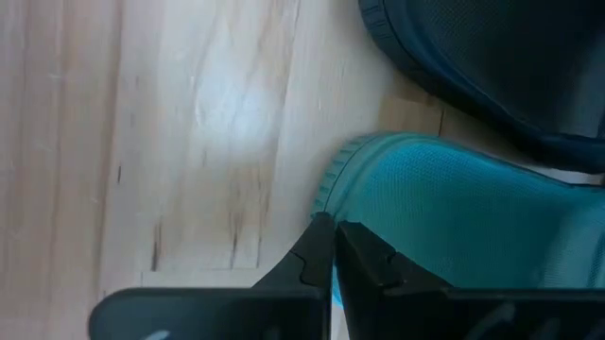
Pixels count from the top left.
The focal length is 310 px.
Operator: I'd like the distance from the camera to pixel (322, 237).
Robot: 3.3 inches.
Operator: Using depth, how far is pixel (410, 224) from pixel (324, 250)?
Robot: 2.7 inches.
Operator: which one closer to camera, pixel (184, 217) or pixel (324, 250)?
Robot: Pixel (324, 250).
